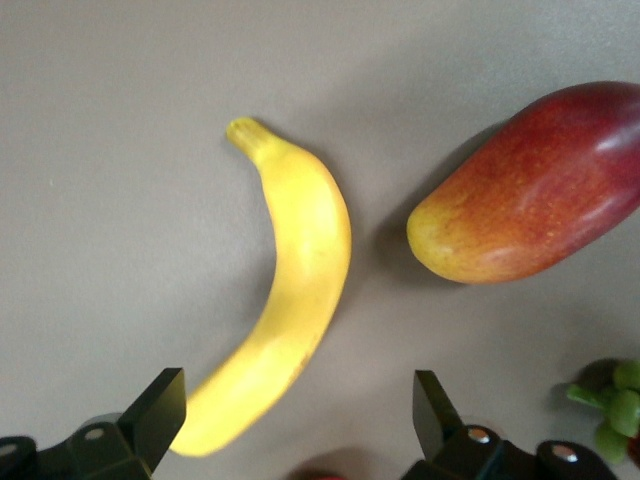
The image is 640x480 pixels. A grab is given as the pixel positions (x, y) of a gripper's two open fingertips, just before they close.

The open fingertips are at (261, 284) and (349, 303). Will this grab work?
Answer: Yes

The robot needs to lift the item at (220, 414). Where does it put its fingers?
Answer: [[248, 292], [356, 310]]

